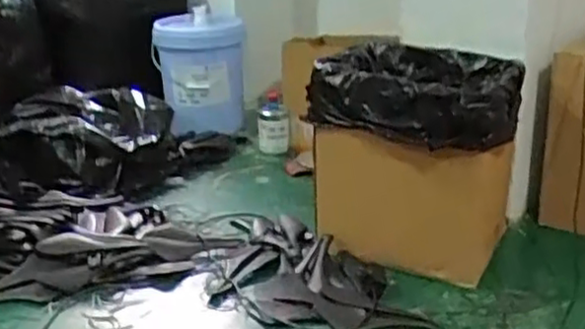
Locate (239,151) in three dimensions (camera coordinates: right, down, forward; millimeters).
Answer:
(-162, -41, 2111)

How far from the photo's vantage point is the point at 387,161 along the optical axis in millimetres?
1447

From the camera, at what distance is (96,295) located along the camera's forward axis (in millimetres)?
1386

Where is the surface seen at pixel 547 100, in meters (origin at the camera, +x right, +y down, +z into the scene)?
(0.601, -0.150, 1.637)

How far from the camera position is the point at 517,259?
4.956ft

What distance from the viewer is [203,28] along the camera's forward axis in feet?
6.405

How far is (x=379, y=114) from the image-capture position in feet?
4.435

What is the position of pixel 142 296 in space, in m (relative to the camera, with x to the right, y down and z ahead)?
(-0.302, 0.266, 1.404)

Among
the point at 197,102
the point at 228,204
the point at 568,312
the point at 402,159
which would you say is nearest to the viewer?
the point at 568,312

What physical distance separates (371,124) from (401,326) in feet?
1.279

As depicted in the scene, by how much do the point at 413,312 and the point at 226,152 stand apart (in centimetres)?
92.3

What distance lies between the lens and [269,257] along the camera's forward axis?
1.525 metres

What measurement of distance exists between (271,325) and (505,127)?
1.965 feet

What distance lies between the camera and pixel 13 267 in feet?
4.604

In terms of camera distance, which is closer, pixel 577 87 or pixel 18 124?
pixel 577 87

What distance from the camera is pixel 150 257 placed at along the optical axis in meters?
1.480

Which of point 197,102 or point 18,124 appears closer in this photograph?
point 18,124

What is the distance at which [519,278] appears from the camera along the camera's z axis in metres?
1.441

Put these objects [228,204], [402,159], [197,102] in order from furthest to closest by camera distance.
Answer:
[197,102] → [228,204] → [402,159]

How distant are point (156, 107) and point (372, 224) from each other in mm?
730

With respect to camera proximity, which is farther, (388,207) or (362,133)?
(388,207)

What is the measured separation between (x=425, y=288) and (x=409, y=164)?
264 mm

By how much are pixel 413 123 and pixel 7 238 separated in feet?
2.807
